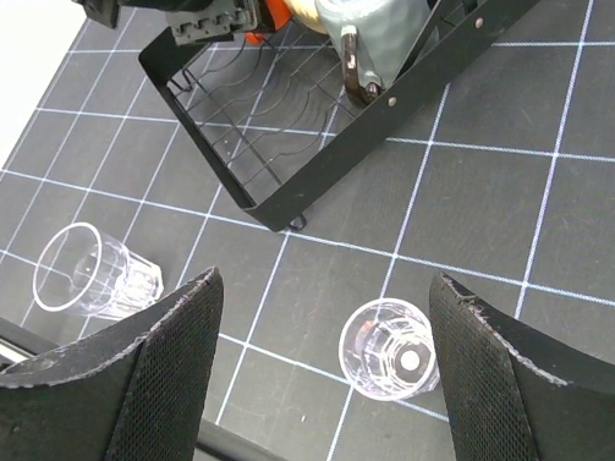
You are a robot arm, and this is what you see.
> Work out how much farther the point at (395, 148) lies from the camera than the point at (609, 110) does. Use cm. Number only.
7.7
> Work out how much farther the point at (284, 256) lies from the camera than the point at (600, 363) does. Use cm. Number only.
36.5
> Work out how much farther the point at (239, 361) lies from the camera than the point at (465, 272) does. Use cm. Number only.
6.3
